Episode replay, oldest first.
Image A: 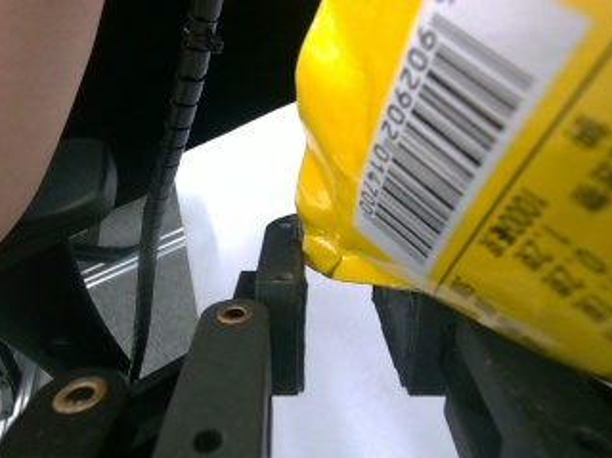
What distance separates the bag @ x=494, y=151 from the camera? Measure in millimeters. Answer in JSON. {"answer_mm": 49}
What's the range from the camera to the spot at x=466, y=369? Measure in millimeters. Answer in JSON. {"answer_mm": 72}
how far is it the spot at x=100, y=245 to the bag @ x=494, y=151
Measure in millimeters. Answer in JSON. {"answer_mm": 1404}
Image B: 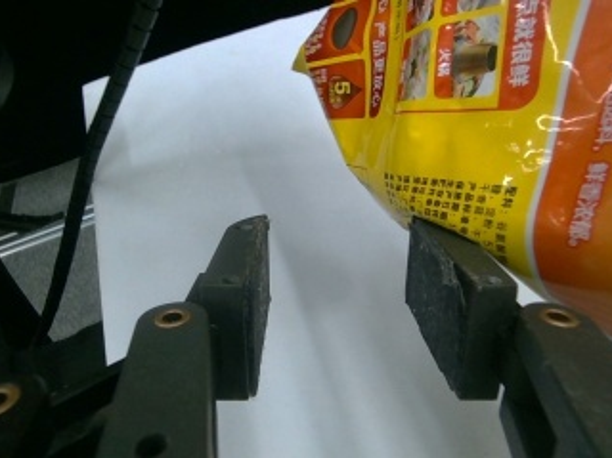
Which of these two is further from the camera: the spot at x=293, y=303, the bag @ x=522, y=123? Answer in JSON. {"answer": "spot at x=293, y=303"}
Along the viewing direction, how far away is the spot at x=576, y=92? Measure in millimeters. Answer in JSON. {"answer_mm": 72}
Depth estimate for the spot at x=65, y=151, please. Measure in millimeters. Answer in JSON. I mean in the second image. {"answer_mm": 1122}
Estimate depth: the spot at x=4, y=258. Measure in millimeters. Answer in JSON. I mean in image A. {"answer_mm": 231}
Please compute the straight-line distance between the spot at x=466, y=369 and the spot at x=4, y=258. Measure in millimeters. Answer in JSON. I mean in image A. {"answer_mm": 253}
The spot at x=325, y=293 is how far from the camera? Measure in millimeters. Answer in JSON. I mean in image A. {"answer_mm": 251}
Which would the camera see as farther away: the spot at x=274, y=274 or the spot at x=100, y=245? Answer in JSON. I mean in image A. {"answer": "spot at x=100, y=245"}
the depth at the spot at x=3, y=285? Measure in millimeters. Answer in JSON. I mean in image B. {"answer_mm": 326}
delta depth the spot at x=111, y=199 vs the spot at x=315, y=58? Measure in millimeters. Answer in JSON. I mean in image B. {"answer_mm": 143}
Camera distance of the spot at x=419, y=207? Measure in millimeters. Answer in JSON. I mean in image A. {"answer_mm": 72}
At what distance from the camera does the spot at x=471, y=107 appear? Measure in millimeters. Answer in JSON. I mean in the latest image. {"answer_mm": 83}
